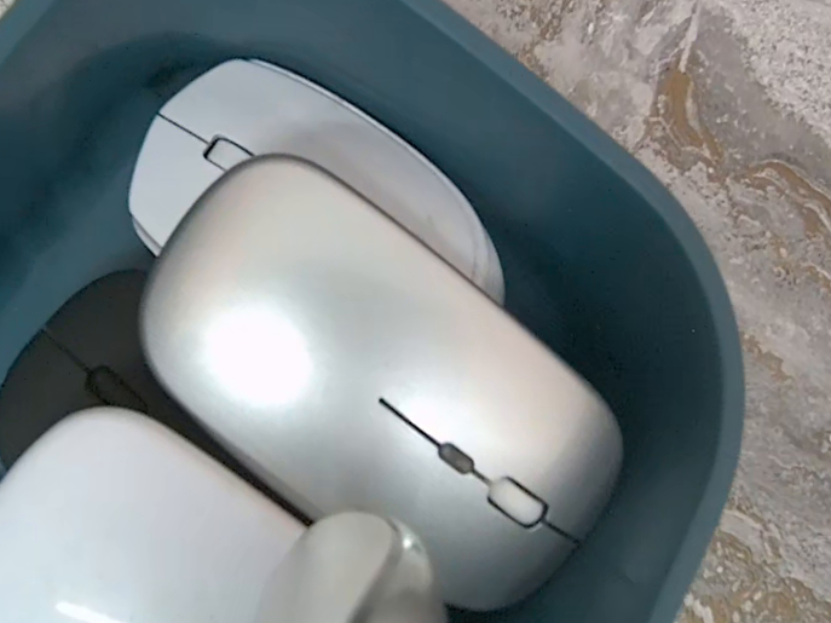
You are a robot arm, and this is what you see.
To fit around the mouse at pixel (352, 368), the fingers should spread 6 centimeters.
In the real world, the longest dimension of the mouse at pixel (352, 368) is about 11 centimeters.
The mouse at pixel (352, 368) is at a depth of 17 centimeters.
